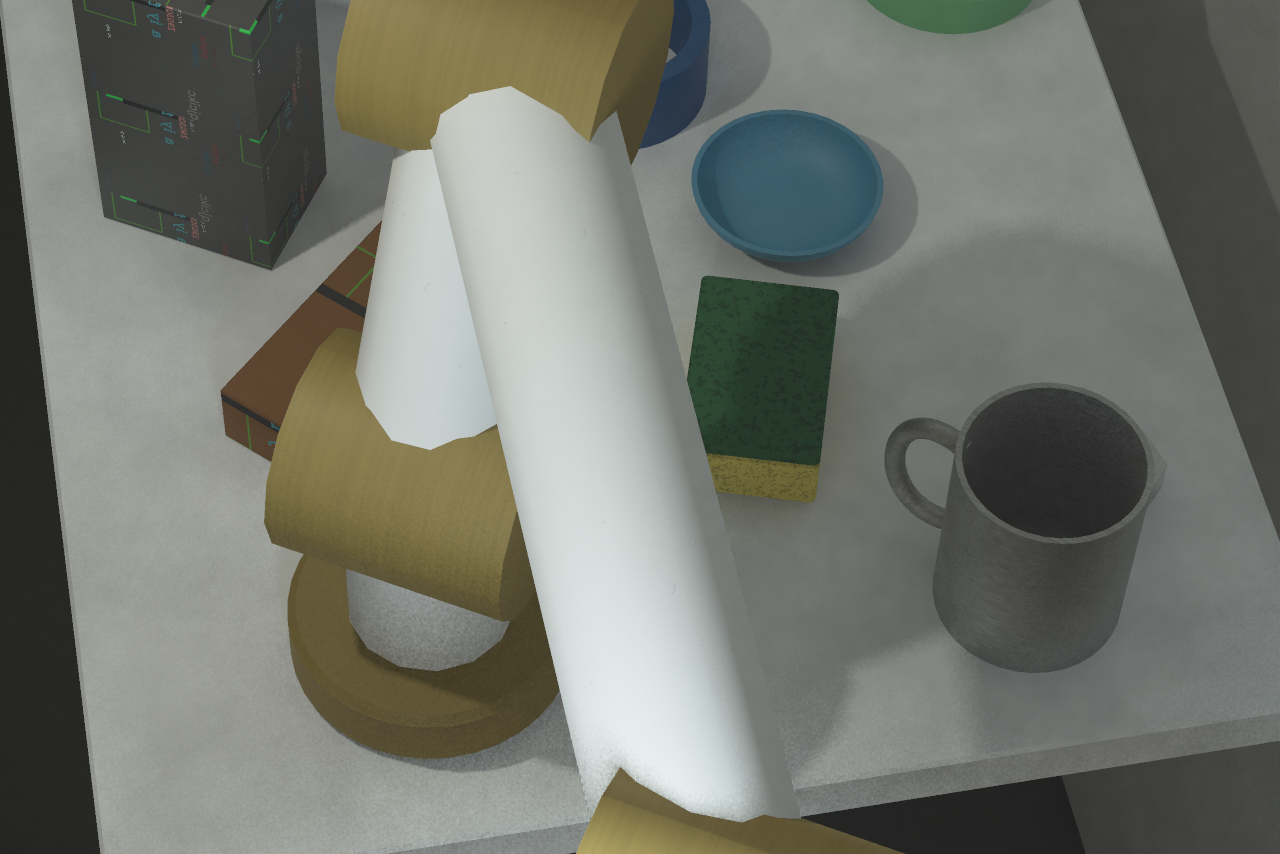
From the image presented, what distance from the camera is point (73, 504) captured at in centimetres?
165.1

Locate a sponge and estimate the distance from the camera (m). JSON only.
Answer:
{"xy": [762, 384], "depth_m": 1.659}

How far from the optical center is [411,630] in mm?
1535

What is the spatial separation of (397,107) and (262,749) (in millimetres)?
340

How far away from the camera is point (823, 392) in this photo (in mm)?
1657

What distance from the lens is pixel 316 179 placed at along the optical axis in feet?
5.789

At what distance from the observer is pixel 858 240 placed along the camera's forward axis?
1.763 meters

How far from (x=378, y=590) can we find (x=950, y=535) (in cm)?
26.4

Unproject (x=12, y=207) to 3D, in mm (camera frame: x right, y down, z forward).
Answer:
(-522, -183, 2874)

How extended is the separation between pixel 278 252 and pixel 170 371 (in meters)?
0.088

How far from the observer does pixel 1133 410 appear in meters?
1.703

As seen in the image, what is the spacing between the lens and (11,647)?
261.7 cm

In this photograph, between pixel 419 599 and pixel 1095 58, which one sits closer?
pixel 419 599

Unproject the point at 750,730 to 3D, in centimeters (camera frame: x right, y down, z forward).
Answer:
(4.1, 11.2, 127.0)

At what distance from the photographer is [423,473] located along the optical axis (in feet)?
4.765

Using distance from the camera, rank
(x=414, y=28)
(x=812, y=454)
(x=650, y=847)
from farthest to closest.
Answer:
(x=812, y=454), (x=414, y=28), (x=650, y=847)

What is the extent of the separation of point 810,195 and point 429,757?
0.386m

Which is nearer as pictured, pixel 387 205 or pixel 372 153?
pixel 387 205

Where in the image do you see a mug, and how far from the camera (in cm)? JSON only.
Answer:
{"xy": [1040, 488], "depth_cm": 163.9}
